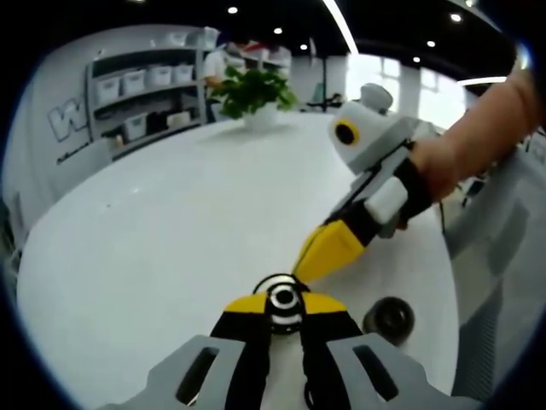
Input: Camera distance of the spot at (x=173, y=122)? (Unit: inches) Number only.
Output: 69.3
Input: How far does the spot at (x=264, y=229) lie from the point of view of this shot? (Unit: inches) Number only.
Output: 8.4
Input: I need to know which is nearer the camera, the spot at (x=165, y=168) or the spot at (x=176, y=231).
Output: spot at (x=176, y=231)
Input: Distance of the spot at (x=253, y=251) from the lens? (Unit: inches) Number only.
Output: 7.3
